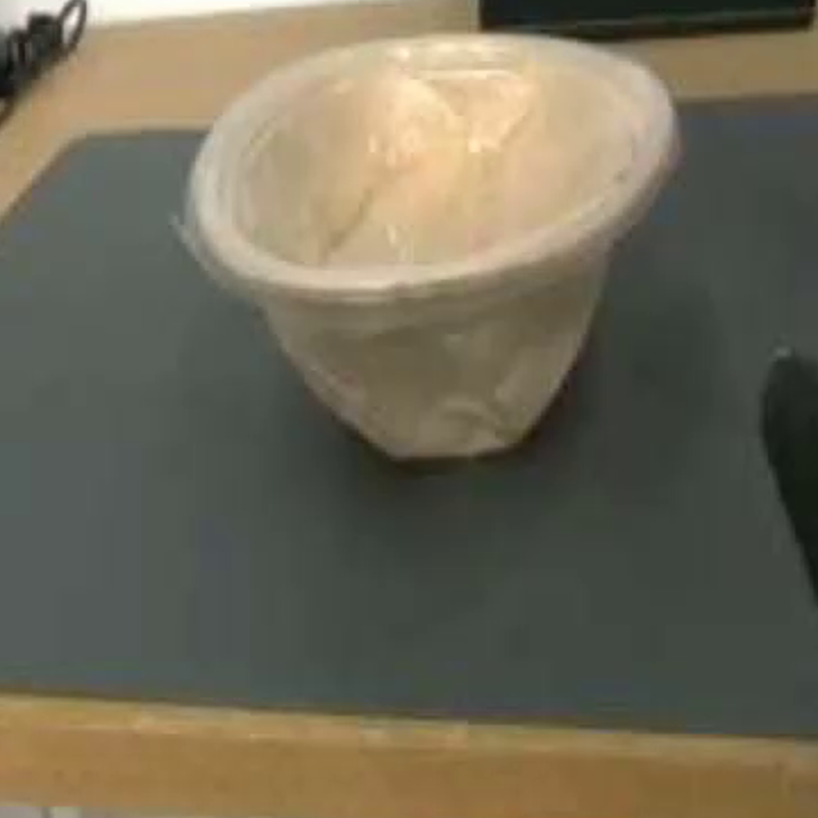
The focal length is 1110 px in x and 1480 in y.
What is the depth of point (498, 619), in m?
0.286
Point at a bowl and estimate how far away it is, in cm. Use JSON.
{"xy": [432, 216], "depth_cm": 41.1}
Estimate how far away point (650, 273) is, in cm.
42.3
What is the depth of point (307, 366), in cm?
31.2
